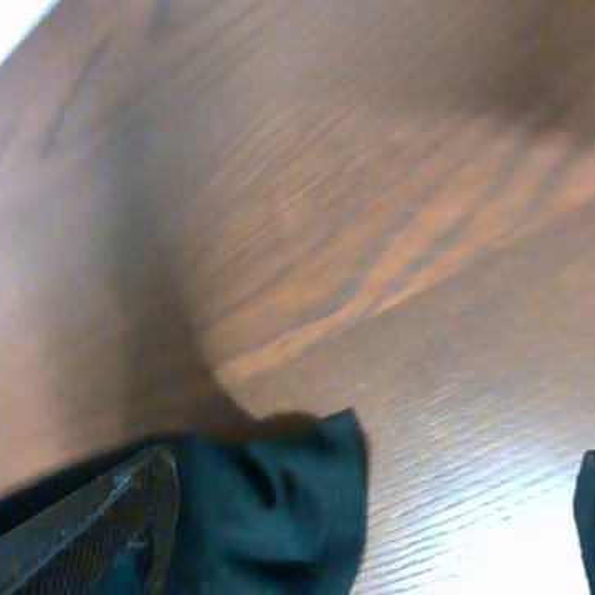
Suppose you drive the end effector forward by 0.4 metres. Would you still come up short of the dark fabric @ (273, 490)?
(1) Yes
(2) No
(2) No

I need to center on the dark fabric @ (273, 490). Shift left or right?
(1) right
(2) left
(2) left

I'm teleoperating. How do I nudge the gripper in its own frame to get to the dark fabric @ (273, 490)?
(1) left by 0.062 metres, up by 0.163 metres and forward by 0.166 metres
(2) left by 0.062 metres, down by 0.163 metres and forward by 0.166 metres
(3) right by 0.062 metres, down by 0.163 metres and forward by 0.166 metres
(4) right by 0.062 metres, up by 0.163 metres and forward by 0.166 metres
(2) left by 0.062 metres, down by 0.163 metres and forward by 0.166 metres

